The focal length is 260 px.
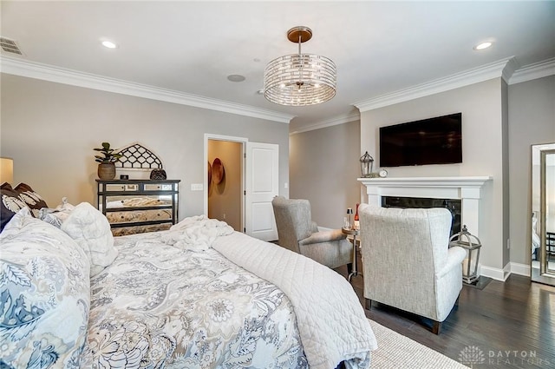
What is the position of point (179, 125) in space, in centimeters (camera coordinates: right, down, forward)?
(-168, -100, 437)

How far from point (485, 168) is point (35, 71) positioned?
6.01 metres

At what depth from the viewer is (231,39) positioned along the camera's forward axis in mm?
2680

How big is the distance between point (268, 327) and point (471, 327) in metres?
2.08

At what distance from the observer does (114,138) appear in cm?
379

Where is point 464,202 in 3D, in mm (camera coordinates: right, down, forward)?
(2556, 249, 3512)

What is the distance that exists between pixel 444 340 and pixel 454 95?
3.28 metres

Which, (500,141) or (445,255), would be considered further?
(500,141)

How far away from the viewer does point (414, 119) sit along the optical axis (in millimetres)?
4168

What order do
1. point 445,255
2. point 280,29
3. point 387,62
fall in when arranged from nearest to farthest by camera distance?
point 445,255 → point 280,29 → point 387,62

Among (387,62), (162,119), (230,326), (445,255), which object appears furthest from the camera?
(162,119)

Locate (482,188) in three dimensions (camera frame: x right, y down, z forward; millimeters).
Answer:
(2755, 58, 3449)

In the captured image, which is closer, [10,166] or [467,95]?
[10,166]

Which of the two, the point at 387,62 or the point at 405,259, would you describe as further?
the point at 387,62

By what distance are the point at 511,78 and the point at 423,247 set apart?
321 centimetres

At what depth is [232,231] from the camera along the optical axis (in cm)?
243

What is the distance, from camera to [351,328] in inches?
51.2

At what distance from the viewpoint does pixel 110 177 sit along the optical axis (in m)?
3.48

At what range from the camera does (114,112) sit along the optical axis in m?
3.80

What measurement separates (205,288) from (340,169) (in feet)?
16.5

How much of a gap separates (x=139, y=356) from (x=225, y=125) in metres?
4.39

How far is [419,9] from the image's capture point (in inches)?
87.4

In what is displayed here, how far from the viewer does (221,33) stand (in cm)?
257
